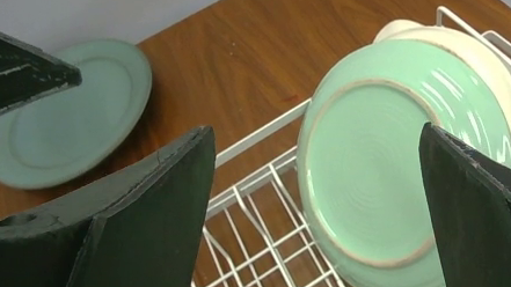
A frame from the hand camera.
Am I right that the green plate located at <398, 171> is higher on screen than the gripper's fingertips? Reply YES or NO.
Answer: NO.
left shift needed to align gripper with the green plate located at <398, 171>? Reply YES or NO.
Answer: NO.
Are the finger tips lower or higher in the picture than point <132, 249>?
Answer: Higher.
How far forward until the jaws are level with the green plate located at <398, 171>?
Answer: 73 mm.
